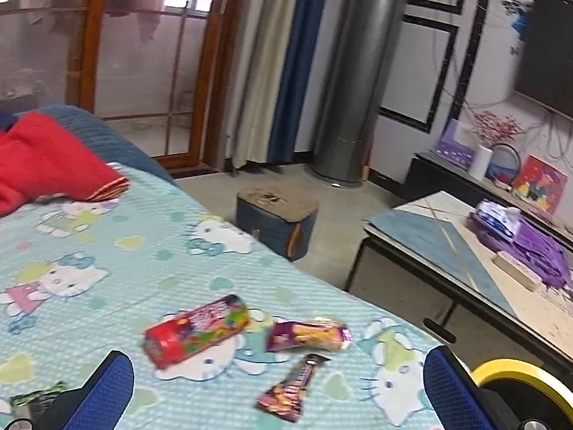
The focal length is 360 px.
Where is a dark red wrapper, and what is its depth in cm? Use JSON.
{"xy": [292, 394], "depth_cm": 26.6}
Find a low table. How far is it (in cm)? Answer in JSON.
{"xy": [507, 290], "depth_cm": 79.7}
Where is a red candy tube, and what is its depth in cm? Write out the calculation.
Pixel: (196, 331)
Endpoints: (187, 311), (206, 350)
Size in pixels = sqrt((206 - 187)^2 + (350 - 311)^2) = 43 px
Real size: about 3.7 cm
Distance from the camera = focal length * real size / size in pixels = 360 * 3.7 / 43 = 31.0 cm
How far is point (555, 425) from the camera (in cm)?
38.6
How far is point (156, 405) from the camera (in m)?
0.242
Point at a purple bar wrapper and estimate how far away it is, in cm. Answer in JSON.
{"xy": [307, 336], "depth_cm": 31.4}
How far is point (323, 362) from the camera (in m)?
0.316
